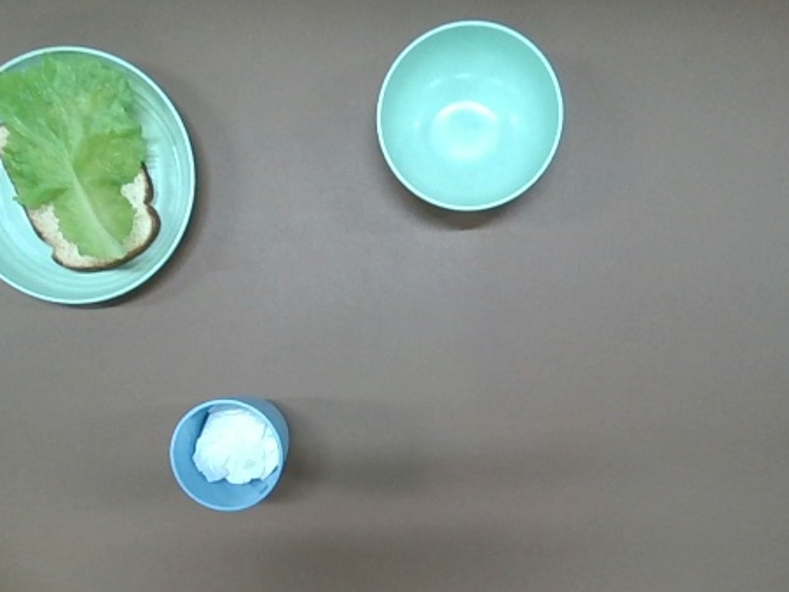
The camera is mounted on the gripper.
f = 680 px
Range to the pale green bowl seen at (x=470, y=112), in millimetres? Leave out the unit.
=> 528
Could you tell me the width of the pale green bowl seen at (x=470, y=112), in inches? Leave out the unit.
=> 5.4
